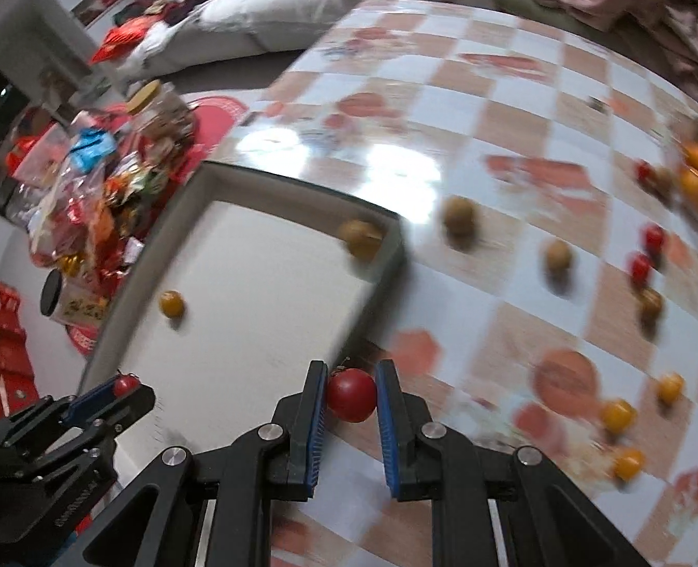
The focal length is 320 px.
<question>Point to the checkered tablecloth, then give the depth in millimetres.</question>
<answer>513,93, 249 millimeters</answer>
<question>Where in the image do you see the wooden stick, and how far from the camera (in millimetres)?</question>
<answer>I can't spot any wooden stick.</answer>
<question>Looking at this photo, what's the depth of the spot at pixel 319,110? Reply in plain English.</question>
<answer>The range from the camera to the spot at pixel 319,110 is 302 millimeters.</answer>
